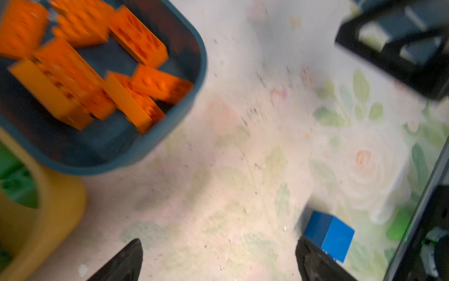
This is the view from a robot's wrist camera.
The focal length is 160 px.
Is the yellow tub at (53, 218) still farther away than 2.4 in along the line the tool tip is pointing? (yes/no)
no
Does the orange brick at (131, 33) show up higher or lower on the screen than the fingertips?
higher
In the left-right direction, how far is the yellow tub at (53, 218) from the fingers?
12.3 cm to the left
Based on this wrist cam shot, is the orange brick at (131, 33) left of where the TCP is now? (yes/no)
yes
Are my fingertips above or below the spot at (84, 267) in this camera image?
above
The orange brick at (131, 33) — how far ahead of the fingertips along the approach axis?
14.7 cm
